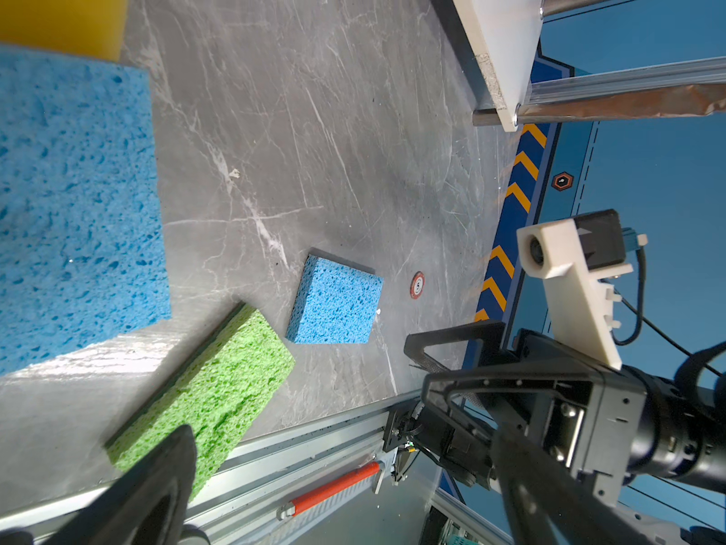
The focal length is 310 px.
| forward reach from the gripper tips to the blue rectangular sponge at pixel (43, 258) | 52 millimetres |
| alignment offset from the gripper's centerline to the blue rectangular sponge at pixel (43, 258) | left 120 millimetres and up 35 millimetres |
